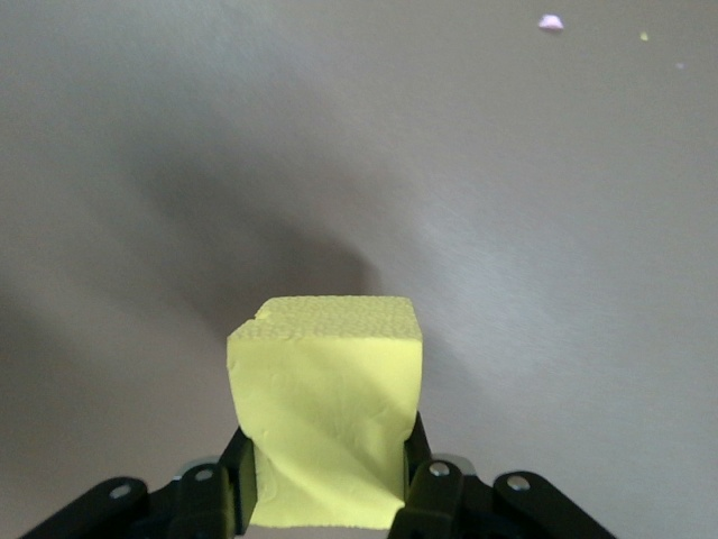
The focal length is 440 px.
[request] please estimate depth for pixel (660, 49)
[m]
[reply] 0.209
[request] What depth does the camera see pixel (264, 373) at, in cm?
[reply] 12.1
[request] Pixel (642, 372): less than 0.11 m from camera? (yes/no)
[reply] No
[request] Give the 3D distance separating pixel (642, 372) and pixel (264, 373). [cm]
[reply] 20.9
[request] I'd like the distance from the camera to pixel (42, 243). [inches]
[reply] 9.0
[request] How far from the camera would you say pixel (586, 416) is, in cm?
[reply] 23.4
